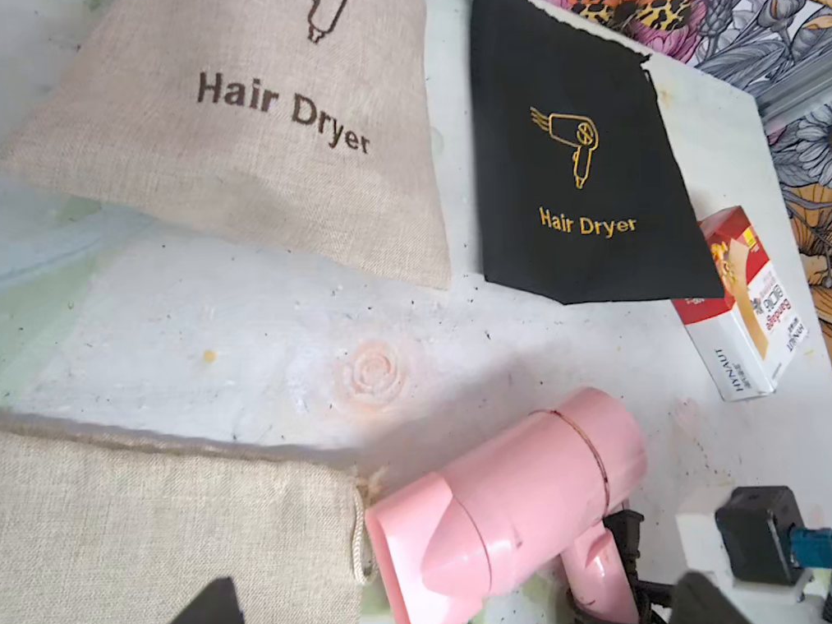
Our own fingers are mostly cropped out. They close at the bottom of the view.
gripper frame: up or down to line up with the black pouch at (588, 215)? In the tool frame, the vertical direction toward the black pouch at (588, 215) is down.
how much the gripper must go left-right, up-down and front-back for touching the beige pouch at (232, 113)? Should be 9.9 centimetres to the left, 4.7 centimetres up and 18.2 centimetres forward.
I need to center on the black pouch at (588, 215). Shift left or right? Going by the photo, right.
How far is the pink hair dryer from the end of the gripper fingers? It measures 16.5 centimetres.
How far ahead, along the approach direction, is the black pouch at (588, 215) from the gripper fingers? Around 36.9 centimetres forward.
